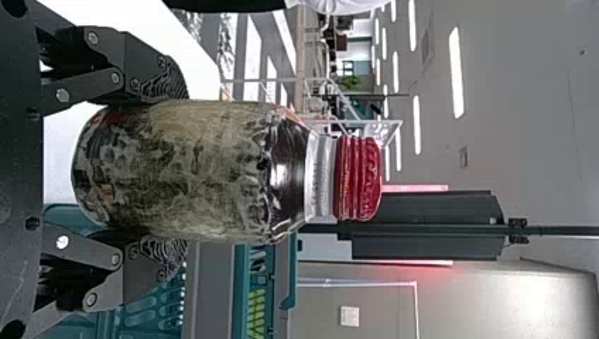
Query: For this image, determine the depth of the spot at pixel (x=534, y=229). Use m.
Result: Around 1.339 metres.
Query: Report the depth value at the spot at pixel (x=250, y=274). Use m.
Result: It's roughly 0.571 metres from the lens.
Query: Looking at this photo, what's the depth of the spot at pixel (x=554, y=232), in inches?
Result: It's roughly 52.1 inches from the lens.
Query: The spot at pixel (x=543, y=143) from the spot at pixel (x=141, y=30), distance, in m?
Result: About 3.115 metres, straight-line.
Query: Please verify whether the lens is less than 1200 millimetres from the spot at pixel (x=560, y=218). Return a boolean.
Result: false
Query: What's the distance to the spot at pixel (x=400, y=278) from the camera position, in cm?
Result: About 210.5 centimetres.
